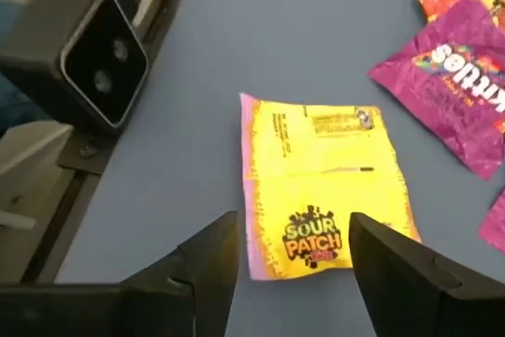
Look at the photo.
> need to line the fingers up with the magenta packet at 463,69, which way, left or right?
right
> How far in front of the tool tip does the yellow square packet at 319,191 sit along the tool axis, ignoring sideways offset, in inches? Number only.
0.9
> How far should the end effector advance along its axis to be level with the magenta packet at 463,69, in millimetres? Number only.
72
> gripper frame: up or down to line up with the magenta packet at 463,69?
up
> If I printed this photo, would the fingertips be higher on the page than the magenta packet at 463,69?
no
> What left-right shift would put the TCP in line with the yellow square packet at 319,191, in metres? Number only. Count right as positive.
0.011
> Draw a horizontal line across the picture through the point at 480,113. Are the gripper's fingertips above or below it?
below
